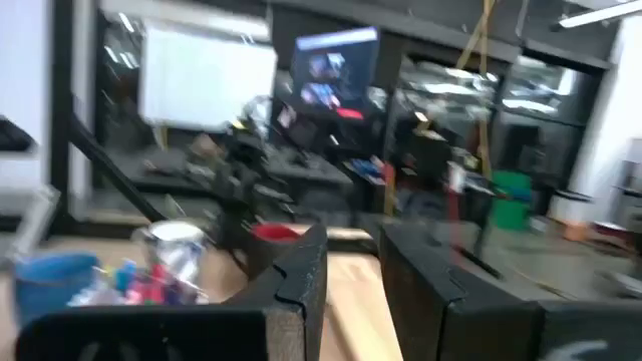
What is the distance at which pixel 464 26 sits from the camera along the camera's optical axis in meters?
3.087

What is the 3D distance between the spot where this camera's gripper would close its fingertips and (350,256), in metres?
0.745

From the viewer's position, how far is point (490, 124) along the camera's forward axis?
3438 millimetres

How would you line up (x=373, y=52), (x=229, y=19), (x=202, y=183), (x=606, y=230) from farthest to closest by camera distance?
1. (x=606, y=230)
2. (x=229, y=19)
3. (x=373, y=52)
4. (x=202, y=183)

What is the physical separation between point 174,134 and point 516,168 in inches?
138.77

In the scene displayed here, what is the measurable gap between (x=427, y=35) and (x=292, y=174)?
8.616 feet

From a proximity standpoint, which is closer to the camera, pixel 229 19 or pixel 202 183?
pixel 202 183

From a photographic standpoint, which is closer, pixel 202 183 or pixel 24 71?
pixel 202 183

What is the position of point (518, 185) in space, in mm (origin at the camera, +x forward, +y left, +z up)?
(3714, -2194, -36)

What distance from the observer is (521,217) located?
383.4 cm

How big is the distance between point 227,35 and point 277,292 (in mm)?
2757

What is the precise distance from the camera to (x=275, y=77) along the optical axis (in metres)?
2.642

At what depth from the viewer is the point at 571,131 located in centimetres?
371.4

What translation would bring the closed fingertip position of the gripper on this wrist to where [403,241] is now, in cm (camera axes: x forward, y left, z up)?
(-2.0, -1.1, 0.2)

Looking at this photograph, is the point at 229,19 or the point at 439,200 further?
the point at 439,200

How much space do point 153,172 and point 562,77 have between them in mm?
4167

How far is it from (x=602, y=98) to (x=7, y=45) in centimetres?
497.9

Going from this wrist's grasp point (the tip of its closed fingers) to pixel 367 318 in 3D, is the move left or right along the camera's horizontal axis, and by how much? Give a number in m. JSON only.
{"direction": "right", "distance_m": 0.051}

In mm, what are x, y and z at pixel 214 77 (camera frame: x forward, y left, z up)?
(2499, 874, 805)

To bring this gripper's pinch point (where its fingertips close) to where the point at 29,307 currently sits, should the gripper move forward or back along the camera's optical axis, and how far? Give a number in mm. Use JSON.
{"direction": "forward", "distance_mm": 255}

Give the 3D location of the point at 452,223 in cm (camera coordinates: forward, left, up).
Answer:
(298.9, -115.8, -38.0)

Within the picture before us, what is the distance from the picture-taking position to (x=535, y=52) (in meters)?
3.357

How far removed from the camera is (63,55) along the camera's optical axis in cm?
57.8

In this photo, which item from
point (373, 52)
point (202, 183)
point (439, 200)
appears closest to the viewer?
point (202, 183)

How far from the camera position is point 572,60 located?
345.3 cm

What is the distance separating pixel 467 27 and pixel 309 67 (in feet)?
8.137

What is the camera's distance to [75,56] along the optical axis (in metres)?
0.586
